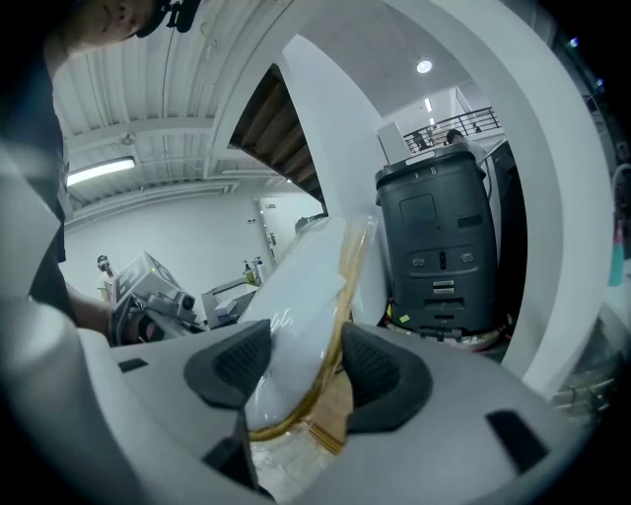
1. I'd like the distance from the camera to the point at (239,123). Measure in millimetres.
Roughly 1529 mm.
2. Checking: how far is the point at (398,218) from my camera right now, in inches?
Close to 26.0 in.
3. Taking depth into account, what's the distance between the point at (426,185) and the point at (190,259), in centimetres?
Approximately 338.2 cm.
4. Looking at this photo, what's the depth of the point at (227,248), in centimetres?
290.9 cm, roughly.
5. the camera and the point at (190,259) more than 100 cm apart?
Yes
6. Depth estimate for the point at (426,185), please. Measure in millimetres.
I'd say 525 mm.
